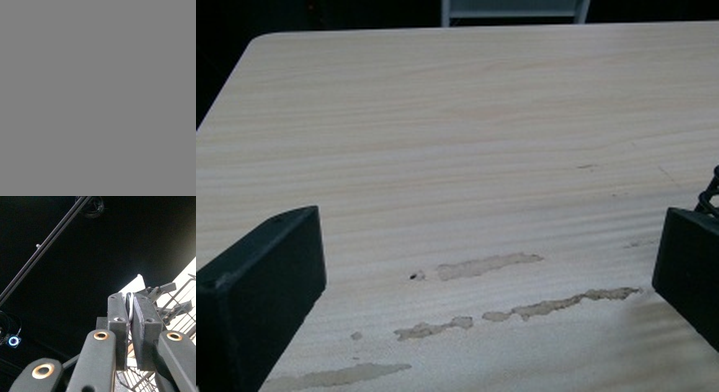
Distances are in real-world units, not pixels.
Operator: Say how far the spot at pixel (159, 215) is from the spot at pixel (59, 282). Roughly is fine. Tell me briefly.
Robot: Straight line: 29 in.
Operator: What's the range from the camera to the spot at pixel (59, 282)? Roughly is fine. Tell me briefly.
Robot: Roughly 44 in.
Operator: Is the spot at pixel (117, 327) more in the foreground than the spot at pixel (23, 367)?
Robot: Yep
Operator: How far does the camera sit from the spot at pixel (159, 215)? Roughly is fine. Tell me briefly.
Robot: 42 in, roughly.
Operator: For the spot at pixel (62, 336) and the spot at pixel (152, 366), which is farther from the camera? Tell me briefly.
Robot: The spot at pixel (62, 336) is the more distant one.
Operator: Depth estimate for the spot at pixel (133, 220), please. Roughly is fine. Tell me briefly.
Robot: Roughly 41 in.
